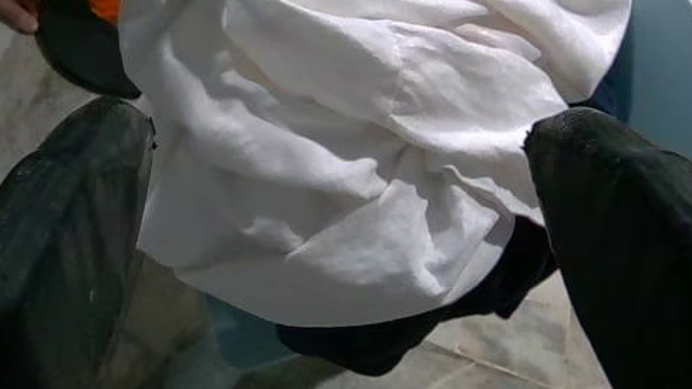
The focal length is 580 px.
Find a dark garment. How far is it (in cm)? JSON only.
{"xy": [652, 244], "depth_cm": 6.9}
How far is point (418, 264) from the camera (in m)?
0.258
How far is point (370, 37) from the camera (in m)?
0.244
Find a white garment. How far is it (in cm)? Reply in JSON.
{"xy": [347, 80], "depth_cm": 24.1}
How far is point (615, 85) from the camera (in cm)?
43.9
